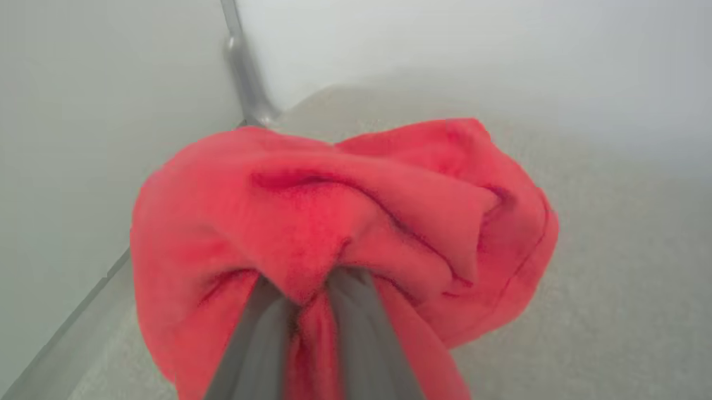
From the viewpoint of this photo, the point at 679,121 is 41.0 cm away.
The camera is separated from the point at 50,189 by 37.9 cm.
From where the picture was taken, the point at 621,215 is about 28.6 cm away.
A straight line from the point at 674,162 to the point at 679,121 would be 6.1 cm long.
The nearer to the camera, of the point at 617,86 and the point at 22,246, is the point at 22,246.
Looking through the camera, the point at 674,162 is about 44.5 cm away.
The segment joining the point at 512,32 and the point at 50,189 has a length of 58.4 cm.
